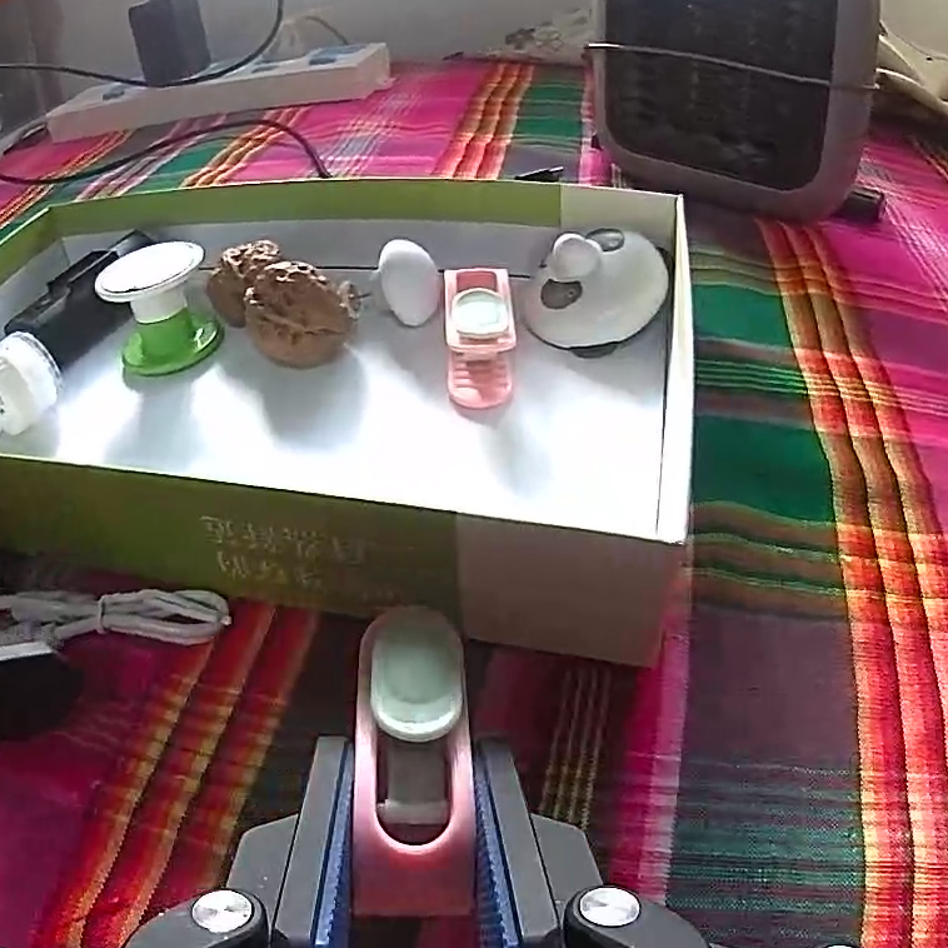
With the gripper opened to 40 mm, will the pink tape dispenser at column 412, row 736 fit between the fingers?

yes

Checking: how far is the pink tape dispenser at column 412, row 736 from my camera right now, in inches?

About 4.4 in.

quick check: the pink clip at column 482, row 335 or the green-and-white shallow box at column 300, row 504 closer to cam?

Pretty sure it's the green-and-white shallow box.

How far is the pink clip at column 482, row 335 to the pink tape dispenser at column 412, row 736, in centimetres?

Roughly 10.9 cm.

